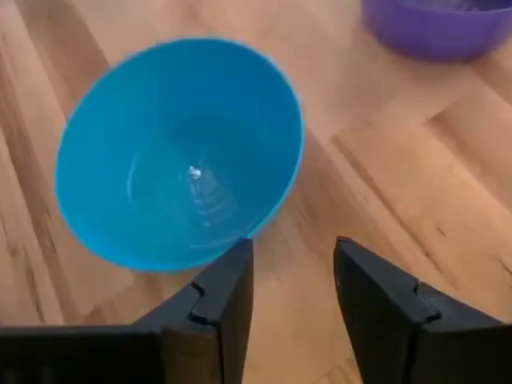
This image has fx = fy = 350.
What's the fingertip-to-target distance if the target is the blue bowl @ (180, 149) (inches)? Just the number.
5
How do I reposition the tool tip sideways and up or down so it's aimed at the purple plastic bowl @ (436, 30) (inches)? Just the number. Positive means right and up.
(+3, +3)
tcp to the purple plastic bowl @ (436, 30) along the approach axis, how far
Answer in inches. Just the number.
4
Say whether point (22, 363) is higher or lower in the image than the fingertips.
lower
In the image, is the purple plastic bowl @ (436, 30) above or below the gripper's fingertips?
above
